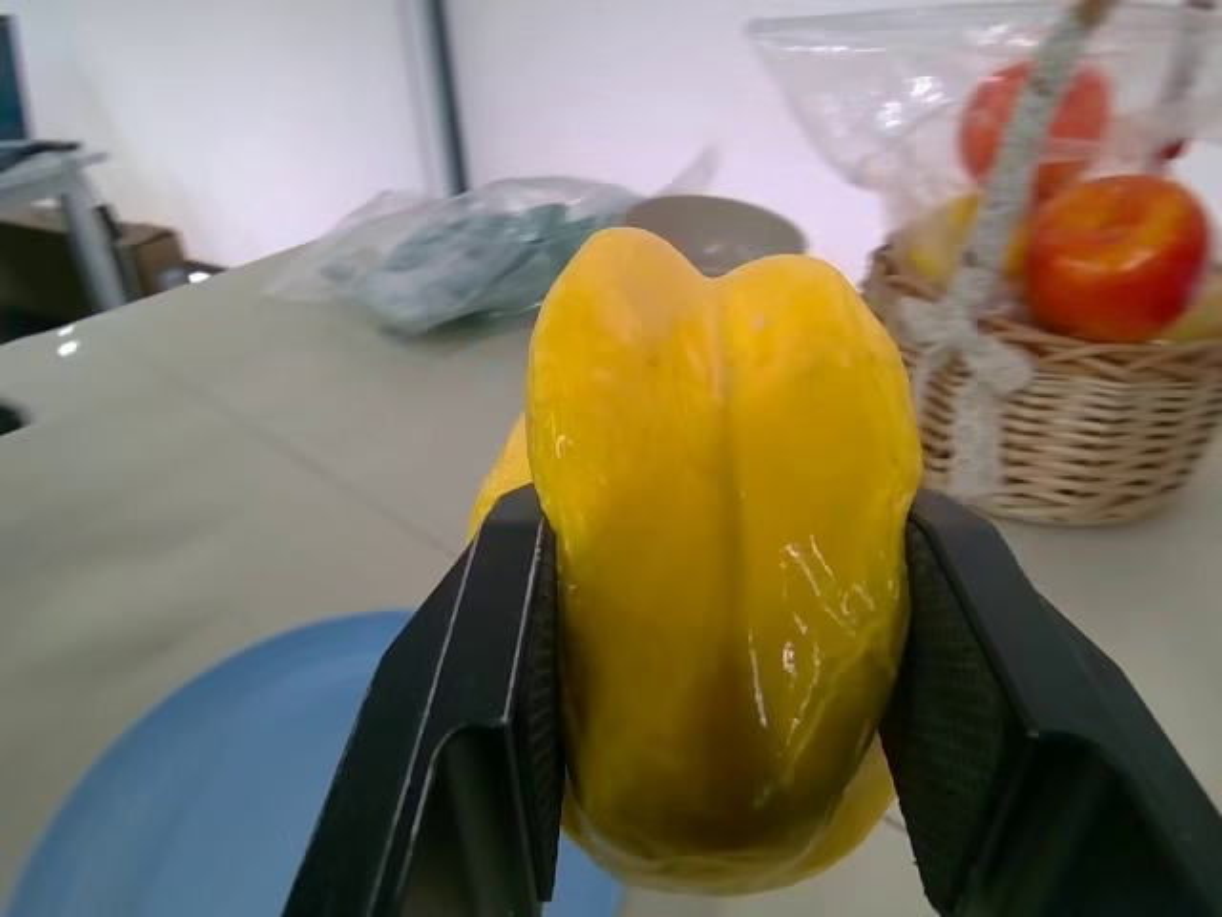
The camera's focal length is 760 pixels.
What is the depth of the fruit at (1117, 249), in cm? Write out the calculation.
Actual span: about 7.1 cm
Edges: (1117, 176), (1117, 341)
Apparent span = 341 - 176 = 165 px
Distance = focal length * actual span / apparent span = 760 * 7.1 / 165 = 32.7 cm
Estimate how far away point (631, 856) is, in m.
0.072
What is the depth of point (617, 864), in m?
0.074
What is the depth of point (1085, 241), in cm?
32.3
